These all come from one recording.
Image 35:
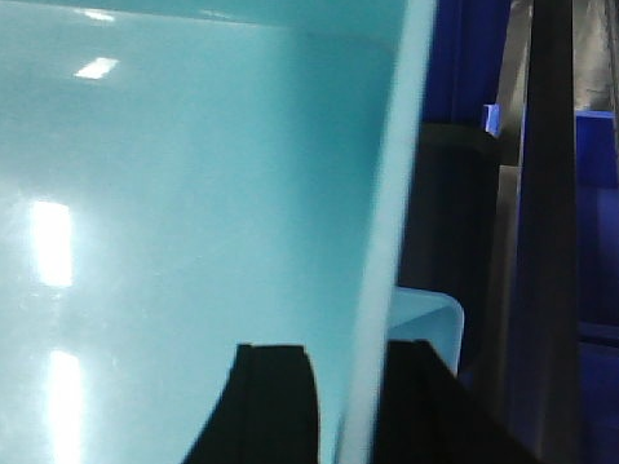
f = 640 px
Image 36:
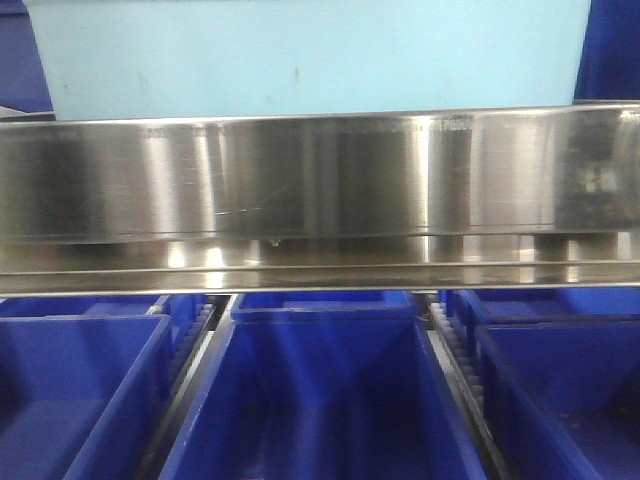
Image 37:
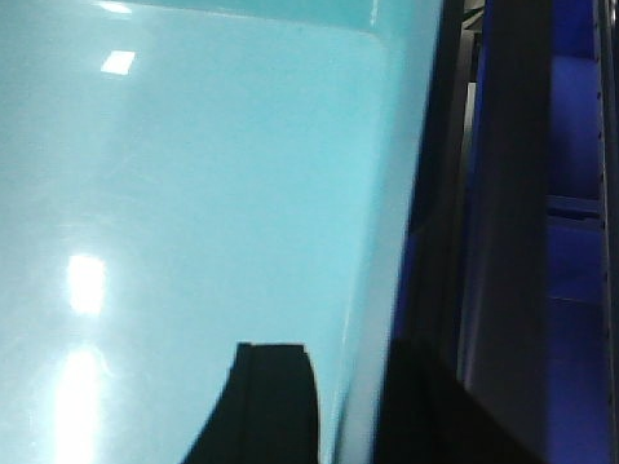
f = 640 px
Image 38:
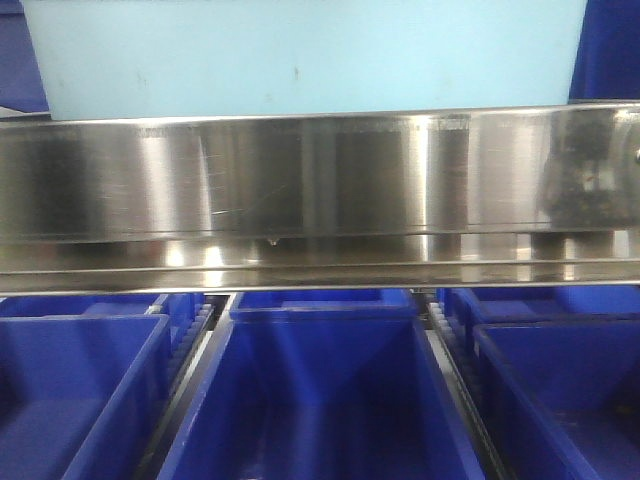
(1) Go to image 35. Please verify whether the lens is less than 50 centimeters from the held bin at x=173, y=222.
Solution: Yes.
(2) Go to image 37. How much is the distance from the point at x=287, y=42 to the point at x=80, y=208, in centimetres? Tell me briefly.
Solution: They're about 8.9 centimeters apart.
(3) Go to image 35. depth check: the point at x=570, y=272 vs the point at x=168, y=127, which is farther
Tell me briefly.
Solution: The point at x=570, y=272, it's more distant.
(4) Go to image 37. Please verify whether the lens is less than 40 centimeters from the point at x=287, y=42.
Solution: Yes.
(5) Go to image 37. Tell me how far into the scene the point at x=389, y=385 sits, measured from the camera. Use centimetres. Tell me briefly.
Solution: Depth: 9.5 centimeters.
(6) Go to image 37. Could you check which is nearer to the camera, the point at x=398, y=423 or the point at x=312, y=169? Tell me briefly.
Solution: The point at x=398, y=423, I think.
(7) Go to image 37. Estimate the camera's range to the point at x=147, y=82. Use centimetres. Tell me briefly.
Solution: I'd say 21.3 centimeters.
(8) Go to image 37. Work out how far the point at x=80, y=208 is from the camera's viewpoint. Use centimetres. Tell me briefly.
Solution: 20.7 centimeters, roughly.
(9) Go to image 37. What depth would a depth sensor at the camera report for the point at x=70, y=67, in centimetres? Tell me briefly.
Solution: 21.3 centimeters.
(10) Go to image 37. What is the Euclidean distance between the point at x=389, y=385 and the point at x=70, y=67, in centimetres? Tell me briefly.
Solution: Around 16.7 centimeters, point to point.
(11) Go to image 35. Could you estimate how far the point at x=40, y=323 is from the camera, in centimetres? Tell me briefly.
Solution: Estimated at 20.1 centimeters.
